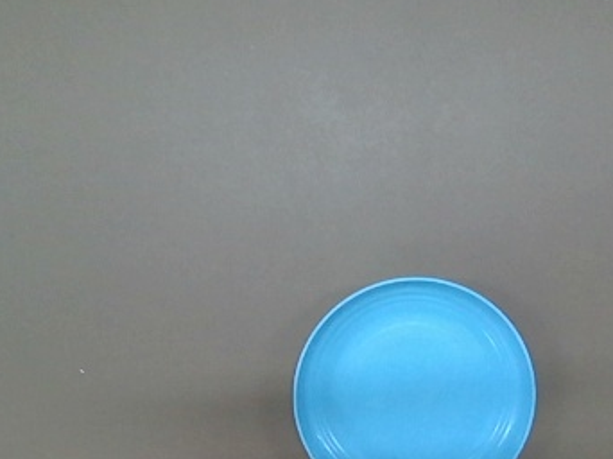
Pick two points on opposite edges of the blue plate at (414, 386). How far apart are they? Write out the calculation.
Actual size ≈ 19.6 cm
Edge pixels: (294, 396), (535, 396)
Apparent size = 535 − 294 = 241 px
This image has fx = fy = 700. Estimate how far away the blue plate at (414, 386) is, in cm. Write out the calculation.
Depth = focal length × actual size / apparent size = 700 × 19.6 / 241 = 56.9 cm
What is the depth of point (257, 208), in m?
0.57
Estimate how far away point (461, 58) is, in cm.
55.5
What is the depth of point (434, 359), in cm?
58.0
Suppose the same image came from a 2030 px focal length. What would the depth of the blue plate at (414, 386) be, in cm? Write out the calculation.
Depth = focal length × actual size / apparent size = 2030 × 19.6 / 241 = 165.1 cm
